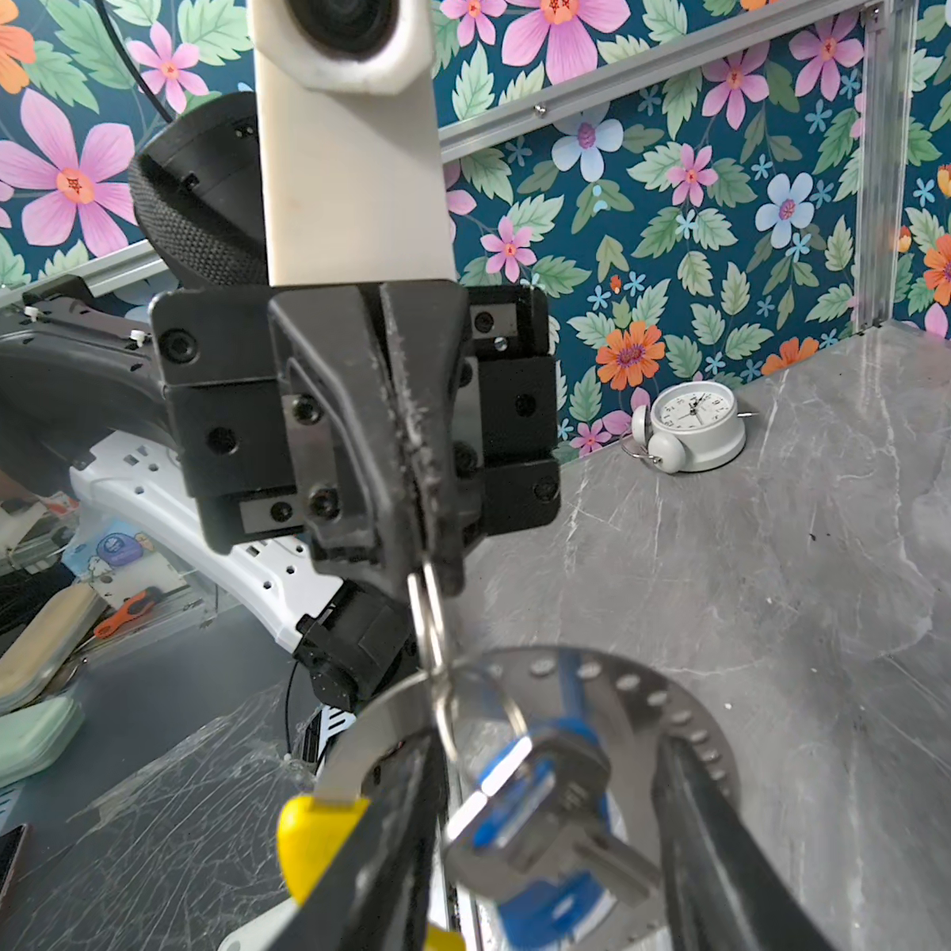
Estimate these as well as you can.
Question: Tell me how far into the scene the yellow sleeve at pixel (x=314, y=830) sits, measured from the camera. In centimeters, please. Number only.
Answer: 7.1

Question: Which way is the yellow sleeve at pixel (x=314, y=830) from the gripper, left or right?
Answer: left

